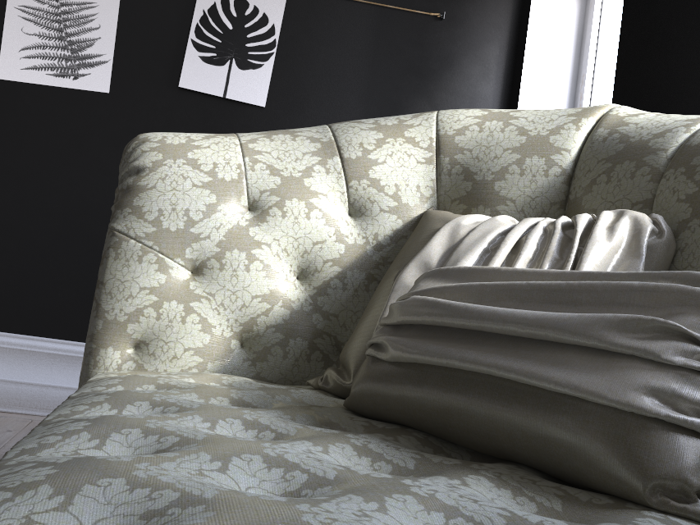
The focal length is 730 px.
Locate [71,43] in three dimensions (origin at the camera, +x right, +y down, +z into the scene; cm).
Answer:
(-123, -97, 321)

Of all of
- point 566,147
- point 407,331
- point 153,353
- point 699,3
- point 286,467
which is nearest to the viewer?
point 286,467

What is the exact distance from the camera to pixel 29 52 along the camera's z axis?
3167 mm

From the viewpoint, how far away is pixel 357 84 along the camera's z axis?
353 cm

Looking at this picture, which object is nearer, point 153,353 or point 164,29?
point 153,353

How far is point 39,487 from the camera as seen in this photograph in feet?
1.57

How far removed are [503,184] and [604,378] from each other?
0.88m

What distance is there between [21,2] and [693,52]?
107 inches

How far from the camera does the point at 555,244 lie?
1.18 meters

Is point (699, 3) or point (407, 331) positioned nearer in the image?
point (407, 331)

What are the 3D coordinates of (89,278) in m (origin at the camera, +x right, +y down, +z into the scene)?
(-1.14, 0.07, 3.19)

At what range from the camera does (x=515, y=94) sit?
3674 millimetres

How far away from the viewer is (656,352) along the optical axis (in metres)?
0.67

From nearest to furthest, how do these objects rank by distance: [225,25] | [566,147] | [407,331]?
[407,331], [566,147], [225,25]

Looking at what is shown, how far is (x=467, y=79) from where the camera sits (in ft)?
12.0

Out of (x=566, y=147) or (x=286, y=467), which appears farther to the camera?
(x=566, y=147)

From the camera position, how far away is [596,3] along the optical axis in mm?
3653

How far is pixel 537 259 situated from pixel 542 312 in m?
0.44

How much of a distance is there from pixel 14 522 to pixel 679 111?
8.03 feet

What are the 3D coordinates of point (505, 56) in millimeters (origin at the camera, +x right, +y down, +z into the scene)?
(792, -1054, 3725)

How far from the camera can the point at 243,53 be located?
11.1 feet

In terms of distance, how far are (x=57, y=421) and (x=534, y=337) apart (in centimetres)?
51

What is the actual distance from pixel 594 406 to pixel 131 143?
123cm
